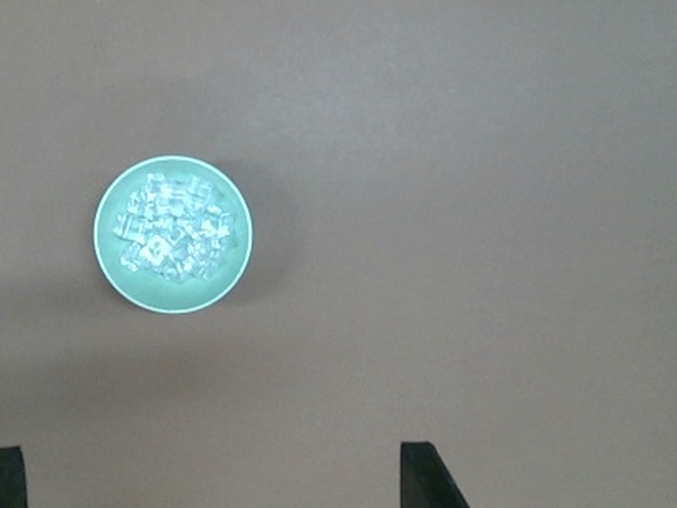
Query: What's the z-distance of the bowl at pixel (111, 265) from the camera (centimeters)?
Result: Approx. 56.0 centimeters.
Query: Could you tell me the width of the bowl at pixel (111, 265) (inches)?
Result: Approx. 5.4 inches.
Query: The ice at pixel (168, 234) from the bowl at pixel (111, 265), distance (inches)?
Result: Approx. 2.2 inches.
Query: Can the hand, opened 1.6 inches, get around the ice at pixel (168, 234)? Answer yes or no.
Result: No.
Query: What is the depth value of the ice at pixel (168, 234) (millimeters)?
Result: Approx. 570 millimeters.
